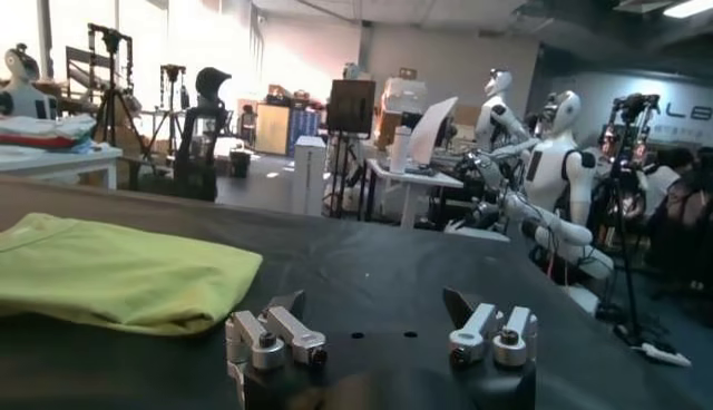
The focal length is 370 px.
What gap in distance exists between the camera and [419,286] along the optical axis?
0.495 metres

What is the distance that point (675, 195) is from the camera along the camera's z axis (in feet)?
8.071

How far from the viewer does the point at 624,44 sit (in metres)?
6.627

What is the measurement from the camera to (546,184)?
1.845 metres

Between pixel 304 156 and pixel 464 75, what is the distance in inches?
277.99

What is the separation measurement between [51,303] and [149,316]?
0.248ft

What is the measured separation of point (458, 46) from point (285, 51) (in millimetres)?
3476

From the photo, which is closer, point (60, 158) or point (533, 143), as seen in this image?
point (60, 158)

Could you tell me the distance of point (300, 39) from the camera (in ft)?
23.806

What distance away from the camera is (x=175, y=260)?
1.257 feet

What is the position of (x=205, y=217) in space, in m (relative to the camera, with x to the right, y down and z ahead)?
(-0.276, 0.012, 0.659)

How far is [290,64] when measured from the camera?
7383 millimetres

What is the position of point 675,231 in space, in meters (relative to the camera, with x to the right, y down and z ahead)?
(2.138, 0.135, 2.444)

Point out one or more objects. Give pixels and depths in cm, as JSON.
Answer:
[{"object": "T-shirt", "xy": [111, 273], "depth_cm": 35.0}]

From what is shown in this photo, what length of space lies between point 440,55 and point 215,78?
6373 mm

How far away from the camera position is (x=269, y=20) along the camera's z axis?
23.370 feet

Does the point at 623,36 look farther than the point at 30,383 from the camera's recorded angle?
Yes

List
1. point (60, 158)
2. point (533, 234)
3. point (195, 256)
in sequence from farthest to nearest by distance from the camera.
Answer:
1. point (533, 234)
2. point (60, 158)
3. point (195, 256)
